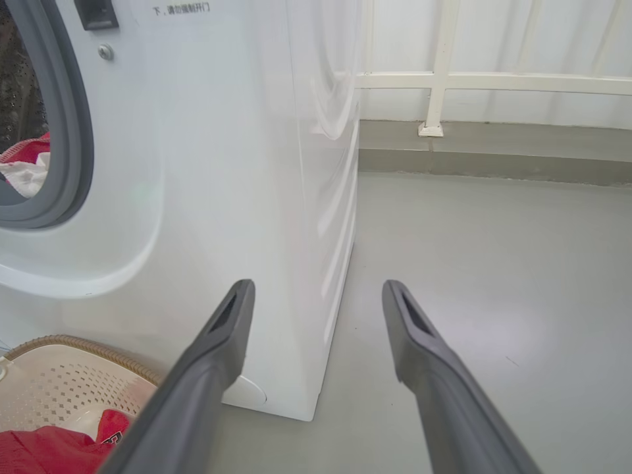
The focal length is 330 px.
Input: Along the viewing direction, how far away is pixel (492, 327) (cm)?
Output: Approximately 52.7 centimeters.
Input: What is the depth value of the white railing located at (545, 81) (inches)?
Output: Approximately 32.2 inches.
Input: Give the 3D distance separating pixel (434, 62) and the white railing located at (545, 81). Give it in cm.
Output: Approximately 28.4 centimeters.
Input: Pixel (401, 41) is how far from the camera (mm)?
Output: Approximately 861 millimeters.
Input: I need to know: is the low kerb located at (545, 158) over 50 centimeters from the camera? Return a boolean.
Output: True
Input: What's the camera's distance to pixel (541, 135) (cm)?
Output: Approximately 93.4 centimeters.
